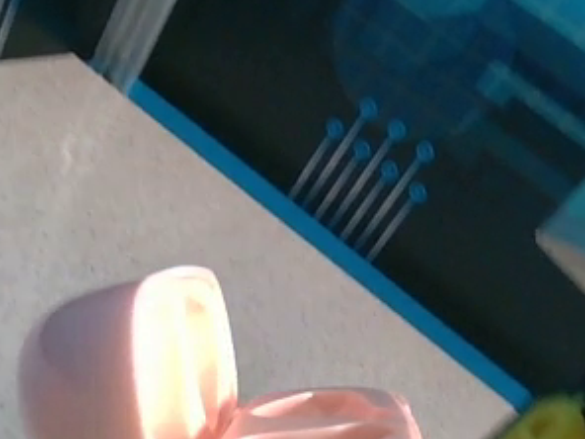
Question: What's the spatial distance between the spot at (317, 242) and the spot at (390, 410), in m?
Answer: about 0.739 metres

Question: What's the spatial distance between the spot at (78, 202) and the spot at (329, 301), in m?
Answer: about 0.240 metres

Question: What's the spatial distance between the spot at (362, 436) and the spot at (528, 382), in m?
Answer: about 0.768 metres

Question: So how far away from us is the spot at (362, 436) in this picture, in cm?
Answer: about 7.6 centimetres

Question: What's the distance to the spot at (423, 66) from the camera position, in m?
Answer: about 0.759 metres

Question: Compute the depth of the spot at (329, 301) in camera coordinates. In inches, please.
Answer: about 28.1 inches

